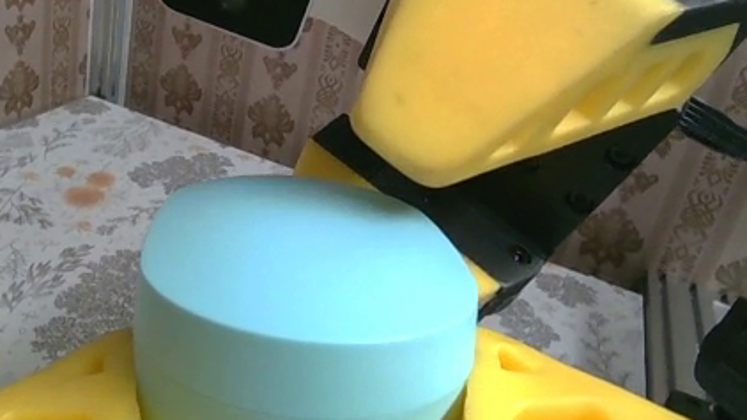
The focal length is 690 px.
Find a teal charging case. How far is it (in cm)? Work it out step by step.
Location: (305, 316)
Opposite edges: (134, 337), (467, 372)
Size in pixels = √((467 - 134)² + (372 - 337)²) = 335 px
Real size ≈ 3.4 cm
Distance from the camera = focal length · real size / size in pixels = 690 · 3.4 / 335 = 7.0 cm
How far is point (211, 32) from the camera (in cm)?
90.6
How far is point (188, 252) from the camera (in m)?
0.073
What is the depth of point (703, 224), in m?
0.706
